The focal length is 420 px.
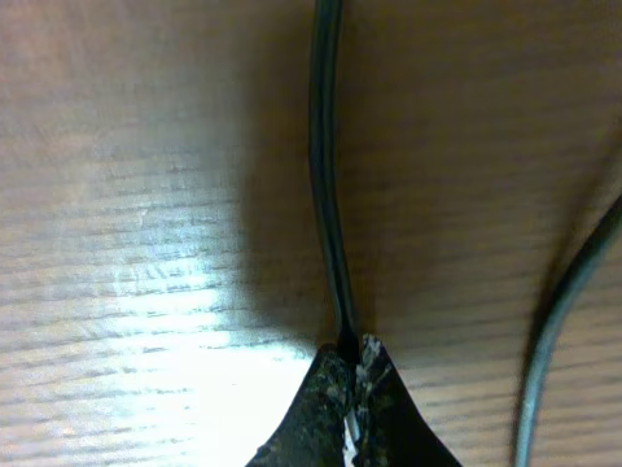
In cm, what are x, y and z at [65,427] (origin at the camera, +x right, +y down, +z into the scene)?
(-6.3, 5.0, 11.2)

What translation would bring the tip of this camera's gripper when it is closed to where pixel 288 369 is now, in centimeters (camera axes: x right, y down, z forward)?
(-1.2, -0.1, 0.9)

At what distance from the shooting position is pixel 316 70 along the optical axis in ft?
0.266

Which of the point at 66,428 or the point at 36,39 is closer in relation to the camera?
the point at 36,39

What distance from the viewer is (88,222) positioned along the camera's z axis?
0.308 feet

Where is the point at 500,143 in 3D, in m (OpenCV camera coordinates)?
(0.039, -0.019, 0.084)

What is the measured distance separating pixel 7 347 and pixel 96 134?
58 mm

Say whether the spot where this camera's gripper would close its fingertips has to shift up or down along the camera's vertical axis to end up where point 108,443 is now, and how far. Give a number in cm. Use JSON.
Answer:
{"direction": "down", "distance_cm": 2.0}

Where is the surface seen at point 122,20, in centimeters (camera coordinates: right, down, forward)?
(-3.5, -4.0, 8.1)

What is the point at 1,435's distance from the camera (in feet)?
0.371

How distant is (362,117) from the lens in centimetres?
8.4

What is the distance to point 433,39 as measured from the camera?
7.9 centimetres

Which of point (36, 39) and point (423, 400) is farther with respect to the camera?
point (423, 400)

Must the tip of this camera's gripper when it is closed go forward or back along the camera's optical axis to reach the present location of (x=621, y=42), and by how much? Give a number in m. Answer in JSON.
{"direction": "back", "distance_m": 0.018}

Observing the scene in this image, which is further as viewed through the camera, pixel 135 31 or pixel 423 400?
pixel 423 400

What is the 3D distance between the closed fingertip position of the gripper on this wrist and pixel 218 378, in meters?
0.031

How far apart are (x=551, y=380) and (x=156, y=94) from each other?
4.45 inches

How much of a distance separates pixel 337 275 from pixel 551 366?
0.059m

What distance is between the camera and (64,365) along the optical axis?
106 mm

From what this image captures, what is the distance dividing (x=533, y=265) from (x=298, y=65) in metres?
0.067

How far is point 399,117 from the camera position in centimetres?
8.4

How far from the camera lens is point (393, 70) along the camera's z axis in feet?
0.266

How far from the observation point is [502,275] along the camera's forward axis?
9.3 cm

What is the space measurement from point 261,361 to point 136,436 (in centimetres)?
4.0

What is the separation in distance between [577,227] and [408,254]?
0.038 metres
